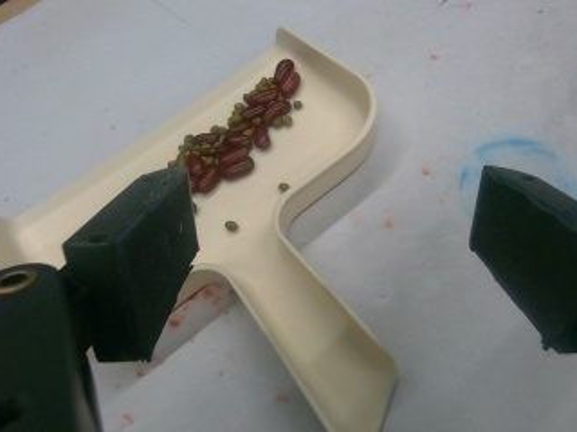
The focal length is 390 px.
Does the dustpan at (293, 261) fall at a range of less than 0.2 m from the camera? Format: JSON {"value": true}
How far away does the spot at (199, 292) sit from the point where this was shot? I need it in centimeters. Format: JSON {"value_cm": 16.3}
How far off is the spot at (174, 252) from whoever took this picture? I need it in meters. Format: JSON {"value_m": 0.094}
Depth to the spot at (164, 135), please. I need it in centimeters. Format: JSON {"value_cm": 21.7}
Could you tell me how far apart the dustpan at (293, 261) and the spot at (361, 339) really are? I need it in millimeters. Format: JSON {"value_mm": 41}
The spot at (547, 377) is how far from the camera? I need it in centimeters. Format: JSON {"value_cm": 11.5}
